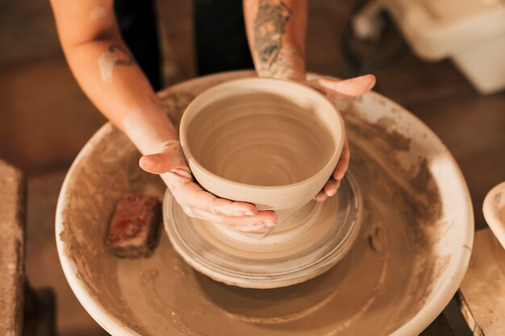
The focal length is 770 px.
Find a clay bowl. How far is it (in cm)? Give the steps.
Pixel: (262, 142)
Edges: (180, 132), (340, 151)
Size in pixels = sqrt((340 - 180)^2 + (151 - 132)^2) = 161 px
Real size ≈ 19.5 cm
Depth = focal length * real size / size in pixels = 770 * 19.5 / 161 = 93.3 cm
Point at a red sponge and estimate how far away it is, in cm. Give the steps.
Pixel: (134, 226)
Edges: (122, 257), (146, 195)
Size in pixels = sqrt((146 - 122)^2 + (257 - 195)^2) = 66 px
Real size ≈ 8.6 cm
Depth = focal length * real size / size in pixels = 770 * 8.6 / 66 = 100.3 cm
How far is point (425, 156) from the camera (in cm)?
100.5
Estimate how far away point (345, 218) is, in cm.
93.2
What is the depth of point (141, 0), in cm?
122.1
